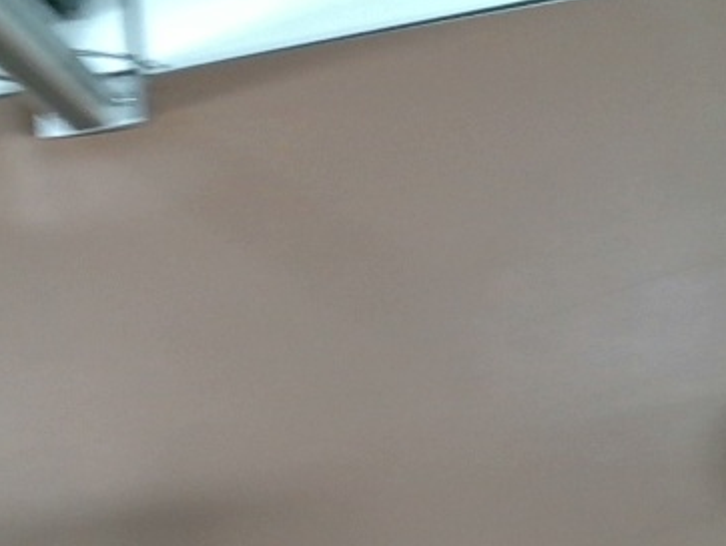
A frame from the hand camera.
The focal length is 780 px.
Input: What depth does the camera see the surface at [608, 358] at? Round it.
Output: Along the camera's viewing axis, the surface at [608, 358] is 56 centimetres out.
Input: Between the surface at [5, 536] and the surface at [608, 358], how far is it? Round it.
Output: The surface at [5, 536] lies at a distance from the surface at [608, 358] of about 47 centimetres.
Input: what is distance of the surface at [109, 370] to the camera
Round it.
Output: In camera coordinates, the surface at [109, 370] has a depth of 58 centimetres.
Input: Depth estimate for the surface at [103, 225], please. Round it.
Output: The surface at [103, 225] lies at roughly 60 centimetres from the camera.
Input: Please report the distance between the lens and the surface at [85, 197]. Round it.
Output: The camera sees the surface at [85, 197] at a depth of 61 centimetres.
Input: 100 centimetres: is the surface at [5, 536] farther than that from the camera?
Output: no
Input: Is the surface at [612, 324] more distant from the camera than 110 centimetres?
Output: no
Input: i need the depth for the surface at [117, 404]
Round it.
Output: Seen from the camera, the surface at [117, 404] lies at a depth of 58 centimetres.
